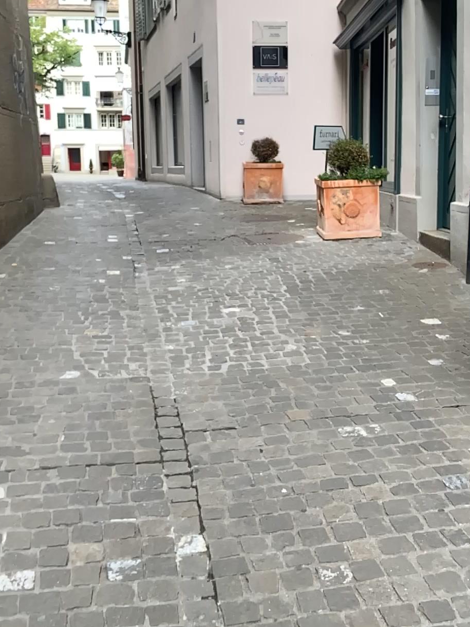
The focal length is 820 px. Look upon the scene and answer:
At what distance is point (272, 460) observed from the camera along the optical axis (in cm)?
315

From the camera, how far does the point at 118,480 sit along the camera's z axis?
3.02 metres

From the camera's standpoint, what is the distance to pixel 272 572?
2.44 m

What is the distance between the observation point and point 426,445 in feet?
10.5

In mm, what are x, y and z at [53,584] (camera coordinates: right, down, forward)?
(-513, 764, 2400)

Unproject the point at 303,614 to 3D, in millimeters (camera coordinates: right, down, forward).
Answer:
(186, 812, 2254)

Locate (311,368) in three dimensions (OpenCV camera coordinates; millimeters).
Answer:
(383, 275, 4128)

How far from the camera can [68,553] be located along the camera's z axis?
2546 mm

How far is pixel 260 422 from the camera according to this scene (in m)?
3.51

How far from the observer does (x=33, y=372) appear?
4.11 metres

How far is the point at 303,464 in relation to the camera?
3100 millimetres

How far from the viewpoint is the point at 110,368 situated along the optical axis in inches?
165
